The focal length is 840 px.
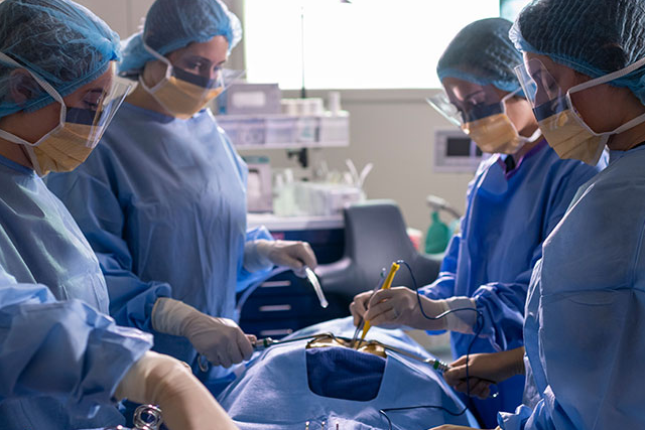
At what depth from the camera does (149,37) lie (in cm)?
207

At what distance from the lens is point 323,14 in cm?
439

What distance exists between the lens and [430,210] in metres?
4.35

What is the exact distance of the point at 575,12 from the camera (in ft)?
4.24

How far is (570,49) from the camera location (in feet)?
4.27

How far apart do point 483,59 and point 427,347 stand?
4.51 feet

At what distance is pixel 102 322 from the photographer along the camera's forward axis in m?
1.02

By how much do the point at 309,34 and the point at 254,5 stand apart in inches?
13.2

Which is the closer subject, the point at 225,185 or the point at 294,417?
the point at 294,417

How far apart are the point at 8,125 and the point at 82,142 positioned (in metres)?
0.12

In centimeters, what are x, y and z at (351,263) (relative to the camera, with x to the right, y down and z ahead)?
(10, 17, 289)

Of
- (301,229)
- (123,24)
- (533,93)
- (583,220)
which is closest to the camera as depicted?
(583,220)

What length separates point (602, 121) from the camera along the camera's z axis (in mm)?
1332

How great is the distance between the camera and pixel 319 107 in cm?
331

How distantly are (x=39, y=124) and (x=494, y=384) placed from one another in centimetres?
106

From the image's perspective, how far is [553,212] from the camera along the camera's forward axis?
171cm

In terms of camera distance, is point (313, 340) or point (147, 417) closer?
point (147, 417)

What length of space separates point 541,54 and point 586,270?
0.38m

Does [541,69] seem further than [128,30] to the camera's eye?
No

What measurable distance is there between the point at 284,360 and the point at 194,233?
1.35 ft

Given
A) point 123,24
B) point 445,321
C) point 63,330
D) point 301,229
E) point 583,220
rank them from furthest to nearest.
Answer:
1. point 123,24
2. point 301,229
3. point 445,321
4. point 583,220
5. point 63,330

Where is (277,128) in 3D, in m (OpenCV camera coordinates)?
(-0.17, -0.33, 3.19)

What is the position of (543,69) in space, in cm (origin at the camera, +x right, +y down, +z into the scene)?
(36, -23, 138)
